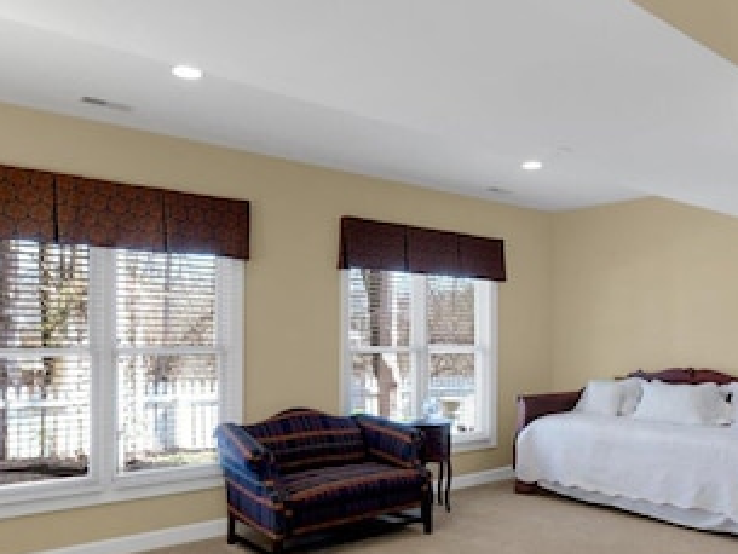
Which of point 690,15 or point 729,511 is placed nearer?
point 690,15

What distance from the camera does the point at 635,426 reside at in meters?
5.00

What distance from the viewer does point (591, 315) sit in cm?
638

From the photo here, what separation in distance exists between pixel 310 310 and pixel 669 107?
292cm

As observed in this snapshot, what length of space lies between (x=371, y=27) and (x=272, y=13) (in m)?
0.28

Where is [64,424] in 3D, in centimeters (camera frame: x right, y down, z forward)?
(-170, 84, 408)

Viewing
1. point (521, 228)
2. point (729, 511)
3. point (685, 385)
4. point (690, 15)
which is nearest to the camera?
point (690, 15)

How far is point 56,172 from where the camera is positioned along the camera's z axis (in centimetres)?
405

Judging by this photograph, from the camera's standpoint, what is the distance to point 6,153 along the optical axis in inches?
155

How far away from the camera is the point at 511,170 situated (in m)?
5.12

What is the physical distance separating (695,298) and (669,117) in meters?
3.33

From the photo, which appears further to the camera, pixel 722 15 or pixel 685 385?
pixel 685 385

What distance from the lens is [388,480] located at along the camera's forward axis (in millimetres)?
4233

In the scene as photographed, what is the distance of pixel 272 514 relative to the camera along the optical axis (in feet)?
12.5

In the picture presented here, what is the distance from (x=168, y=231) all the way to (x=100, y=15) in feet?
7.40

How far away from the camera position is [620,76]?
2.44 meters

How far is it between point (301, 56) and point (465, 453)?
14.0 feet

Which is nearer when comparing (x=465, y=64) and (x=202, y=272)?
(x=465, y=64)

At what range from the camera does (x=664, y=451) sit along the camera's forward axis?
4643mm

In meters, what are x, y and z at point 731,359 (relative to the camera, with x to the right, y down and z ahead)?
(2.88, 0.65, 5.40)

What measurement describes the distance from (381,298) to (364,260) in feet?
1.43

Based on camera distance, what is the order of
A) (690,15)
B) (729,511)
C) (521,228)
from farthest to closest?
(521,228) > (729,511) > (690,15)

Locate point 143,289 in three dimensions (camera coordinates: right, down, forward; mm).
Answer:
(-1335, 90, 4402)
